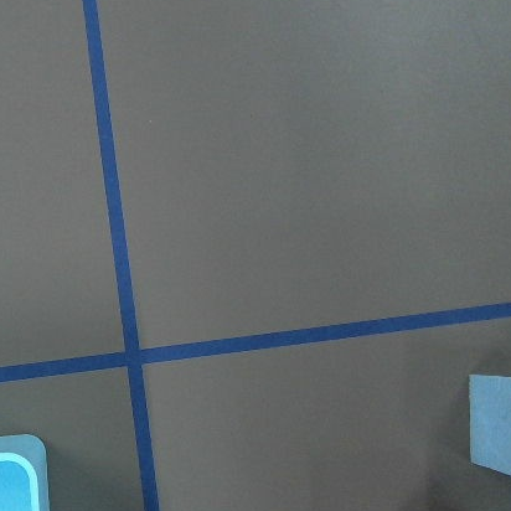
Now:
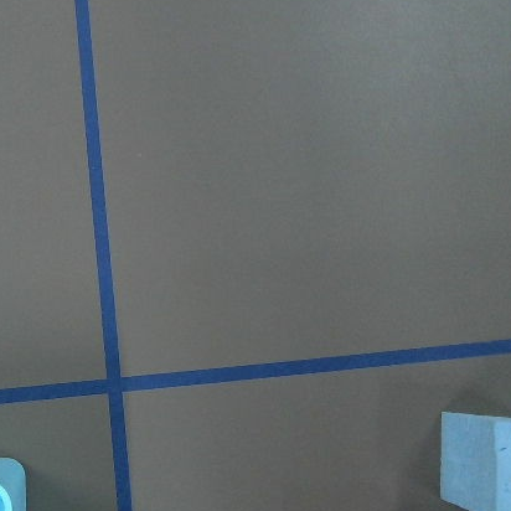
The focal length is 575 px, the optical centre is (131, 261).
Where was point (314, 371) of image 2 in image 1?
[337, 337]
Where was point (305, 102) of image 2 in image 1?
[320, 61]
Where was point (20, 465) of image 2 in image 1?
[40, 441]
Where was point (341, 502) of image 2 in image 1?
[369, 470]
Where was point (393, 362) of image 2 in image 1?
[418, 326]
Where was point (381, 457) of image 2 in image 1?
[408, 422]
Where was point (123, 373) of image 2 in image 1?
[142, 346]
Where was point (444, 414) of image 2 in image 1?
[472, 377]
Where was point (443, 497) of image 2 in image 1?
[474, 461]
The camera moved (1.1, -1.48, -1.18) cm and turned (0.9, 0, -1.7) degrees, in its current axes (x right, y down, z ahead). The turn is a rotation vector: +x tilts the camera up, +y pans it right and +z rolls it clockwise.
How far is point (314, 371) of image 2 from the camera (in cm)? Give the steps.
Match in image 1: (337, 337)
Lens distortion: small
Without the rotation = (337, 337) rotated by (-0.9, 0, 1.7) degrees = (335, 352)
Disparity in x = 335 - 314 = 21 px
Pixels from centre = 335 - 131 = 204 px
Depth = (focal length * move right - pixels from centre * move ahead) / disparity = (575 * 1.1 - 204 * (-1.18)) / 21 = (632.5 - (-240.72)) / 21 = 873.22 / 21 = 41.6 cm
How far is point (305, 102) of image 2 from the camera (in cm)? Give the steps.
Match in image 1: (320, 61)
Lens distortion: small
Without the rotation = (320, 61) rotated by (-0.9, 0, 1.7) degrees = (325, 77)
Disparity in y = 77 - 102 = -25 px
Pixels from centre = 77 - 261 = -184 px
Depth = (focal length * move down - pixels from centre * move ahead) / disparity = (575 * (-1.48) - (-184) * (-1.18)) / (-25) = (-851 - 217.12) / (-25) = -1068.12 / (-25) = 42.7 cm
